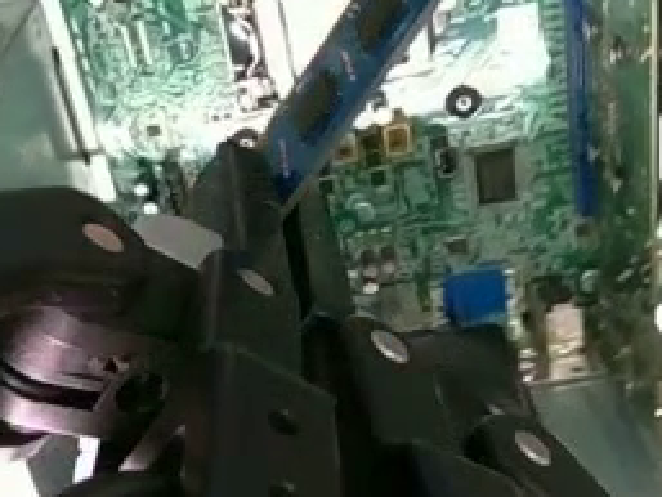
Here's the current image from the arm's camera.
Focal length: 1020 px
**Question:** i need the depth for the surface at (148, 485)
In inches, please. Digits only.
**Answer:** 3.4

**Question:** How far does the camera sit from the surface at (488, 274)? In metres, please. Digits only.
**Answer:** 0.387

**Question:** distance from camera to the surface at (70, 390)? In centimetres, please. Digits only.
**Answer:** 10.9

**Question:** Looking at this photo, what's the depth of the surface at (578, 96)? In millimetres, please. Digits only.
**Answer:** 349

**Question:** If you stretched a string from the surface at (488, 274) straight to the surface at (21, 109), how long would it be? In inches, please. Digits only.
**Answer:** 7.2

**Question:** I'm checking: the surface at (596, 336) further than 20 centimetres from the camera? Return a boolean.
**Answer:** True

